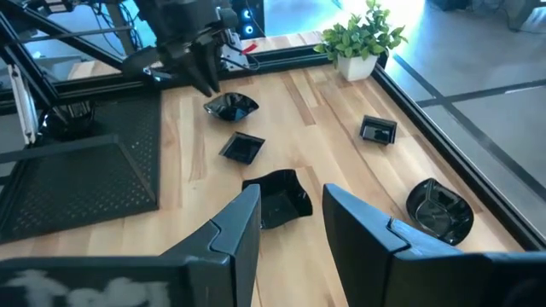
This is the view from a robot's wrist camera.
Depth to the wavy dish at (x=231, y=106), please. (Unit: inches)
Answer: Approximately 22.0 inches.
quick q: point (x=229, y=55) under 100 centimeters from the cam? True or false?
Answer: True.
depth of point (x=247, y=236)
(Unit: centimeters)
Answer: Depth: 7.3 centimeters.
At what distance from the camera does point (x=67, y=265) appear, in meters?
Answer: That's 0.034 meters.
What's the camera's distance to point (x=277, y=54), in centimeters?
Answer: Depth: 70.3 centimeters.
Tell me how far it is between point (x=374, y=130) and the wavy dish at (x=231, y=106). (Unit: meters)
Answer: Close to 0.281 meters.
